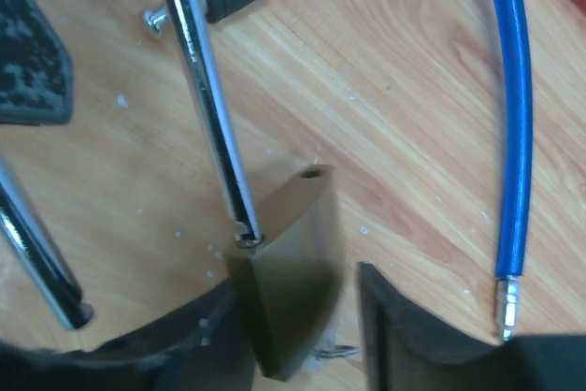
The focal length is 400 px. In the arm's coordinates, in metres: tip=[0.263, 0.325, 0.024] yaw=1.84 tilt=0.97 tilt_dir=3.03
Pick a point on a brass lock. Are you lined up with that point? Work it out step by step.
Brass lock: at (284, 253)
Going straight down, the gripper lands at: (309, 270)
Offset right in the picture ~ -0.023 m
Offset up in the picture ~ 0.010 m
Picture right, in the arm's axes = (cos(yaw), sin(yaw)) = (cos(1.84), sin(1.84)) = (-0.266, 0.964)
Picture up, in the arm's axes = (-sin(yaw), cos(yaw)) = (-0.964, -0.266)
Move = offset right * picture right + offset up * picture up = -0.023 * (-0.266, 0.964) + 0.010 * (-0.964, -0.266) = (-0.004, -0.025) m
Target = tip + move = (0.263, 0.325) + (-0.004, -0.025) = (0.259, 0.300) m
Distance to move = sqrt((-0.004)**2 + (-0.025)**2) = 0.025 m
Lined up (within 0.02 m)? 0.025 >= 0.02, so no
